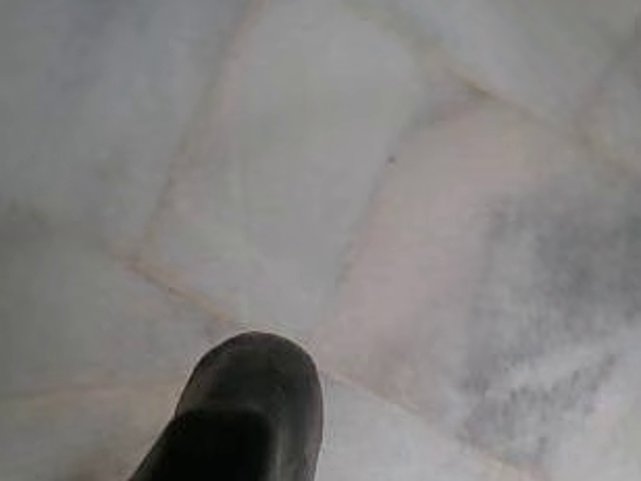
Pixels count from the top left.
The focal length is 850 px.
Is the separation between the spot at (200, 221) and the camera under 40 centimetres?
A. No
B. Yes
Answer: A
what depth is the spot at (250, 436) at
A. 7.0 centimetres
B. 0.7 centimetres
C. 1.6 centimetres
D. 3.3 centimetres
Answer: A
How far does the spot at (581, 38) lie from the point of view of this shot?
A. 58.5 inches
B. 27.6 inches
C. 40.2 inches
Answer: B
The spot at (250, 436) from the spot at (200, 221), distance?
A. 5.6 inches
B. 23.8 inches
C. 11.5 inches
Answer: B
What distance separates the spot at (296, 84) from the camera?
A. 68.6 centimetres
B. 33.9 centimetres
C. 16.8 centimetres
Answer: A
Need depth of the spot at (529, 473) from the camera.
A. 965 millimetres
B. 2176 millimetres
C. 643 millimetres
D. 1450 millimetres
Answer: C
